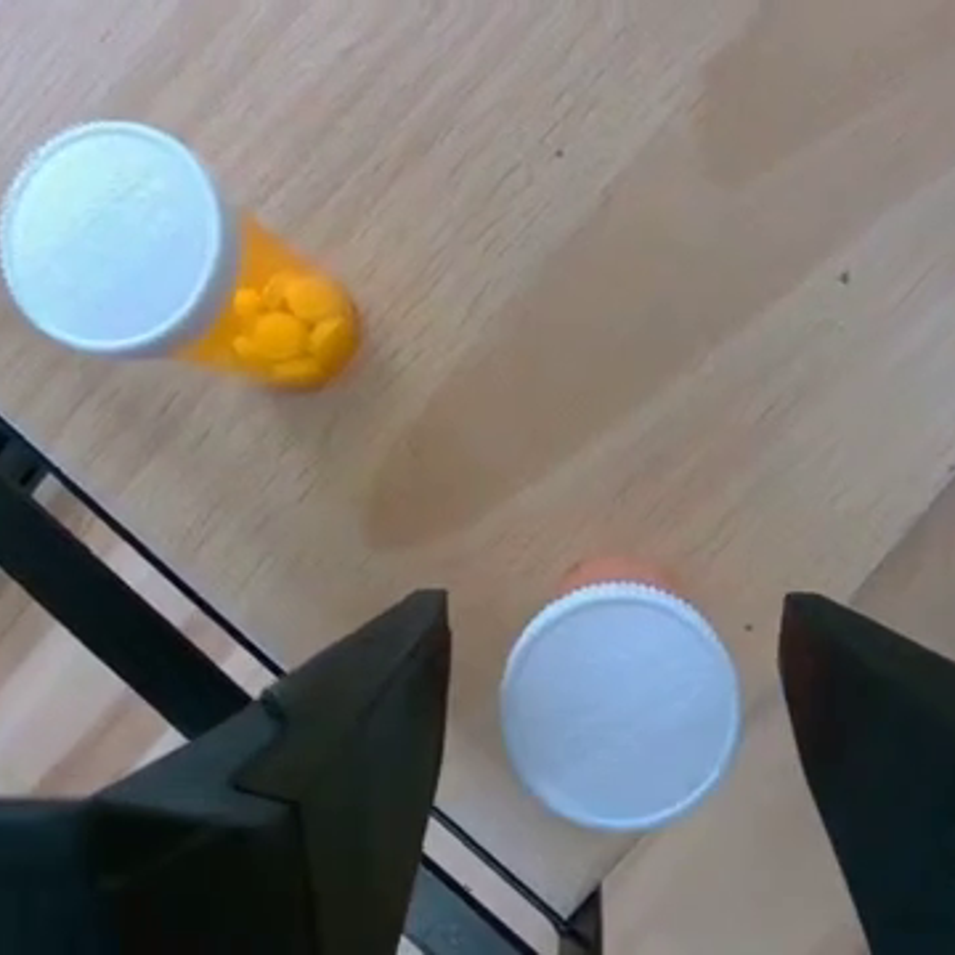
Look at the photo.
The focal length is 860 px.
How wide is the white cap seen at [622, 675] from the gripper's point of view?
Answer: 26 millimetres
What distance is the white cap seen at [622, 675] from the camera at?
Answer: 94 millimetres
